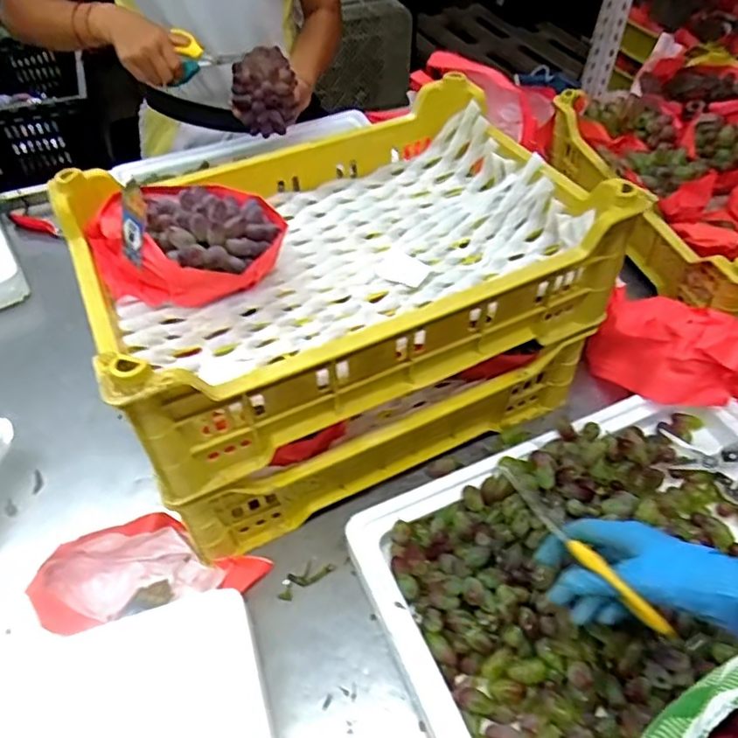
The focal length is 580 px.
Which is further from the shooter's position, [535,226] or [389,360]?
[535,226]

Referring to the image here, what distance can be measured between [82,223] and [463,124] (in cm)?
40.4

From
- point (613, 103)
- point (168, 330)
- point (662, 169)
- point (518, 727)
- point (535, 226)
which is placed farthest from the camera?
point (613, 103)

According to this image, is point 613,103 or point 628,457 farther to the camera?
point 613,103

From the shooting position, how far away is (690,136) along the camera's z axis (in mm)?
736

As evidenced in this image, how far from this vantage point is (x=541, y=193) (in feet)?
1.896

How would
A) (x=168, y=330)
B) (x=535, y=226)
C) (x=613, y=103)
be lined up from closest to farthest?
1. (x=168, y=330)
2. (x=535, y=226)
3. (x=613, y=103)

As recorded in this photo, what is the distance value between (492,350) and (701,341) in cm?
22.5

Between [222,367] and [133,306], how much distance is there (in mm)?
115

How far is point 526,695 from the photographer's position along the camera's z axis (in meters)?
0.483

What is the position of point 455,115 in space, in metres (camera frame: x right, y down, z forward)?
(0.095, -0.278, 0.639)

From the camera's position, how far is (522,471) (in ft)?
1.865

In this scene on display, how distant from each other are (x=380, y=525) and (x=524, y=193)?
0.362 metres

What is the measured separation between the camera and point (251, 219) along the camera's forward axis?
0.541 metres

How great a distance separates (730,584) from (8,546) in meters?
0.646

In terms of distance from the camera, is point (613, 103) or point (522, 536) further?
point (613, 103)

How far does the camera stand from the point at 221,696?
19.52 inches

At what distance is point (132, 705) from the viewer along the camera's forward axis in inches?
19.22

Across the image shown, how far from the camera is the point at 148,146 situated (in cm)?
100.3

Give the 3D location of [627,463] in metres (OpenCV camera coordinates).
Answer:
(0.271, 0.100, 0.611)

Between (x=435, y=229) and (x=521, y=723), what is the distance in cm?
46.4

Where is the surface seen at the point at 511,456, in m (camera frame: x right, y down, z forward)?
(0.146, 0.089, 0.597)

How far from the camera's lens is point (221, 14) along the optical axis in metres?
0.828
